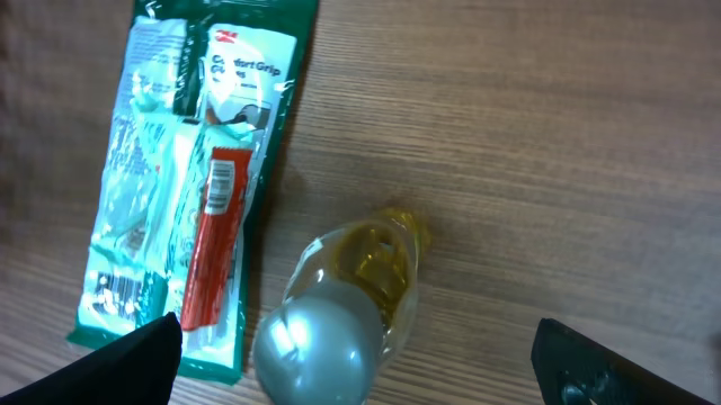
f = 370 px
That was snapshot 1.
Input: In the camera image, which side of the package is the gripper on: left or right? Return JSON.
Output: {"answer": "right"}
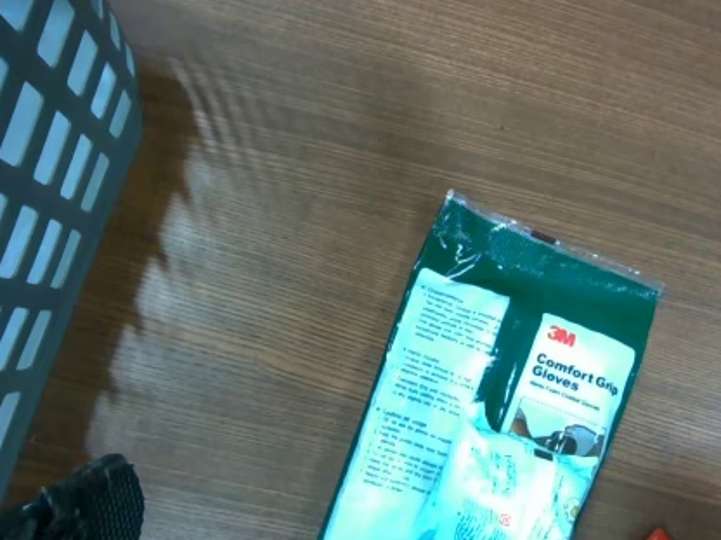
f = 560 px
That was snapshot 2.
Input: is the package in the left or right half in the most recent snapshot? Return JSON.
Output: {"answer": "right"}
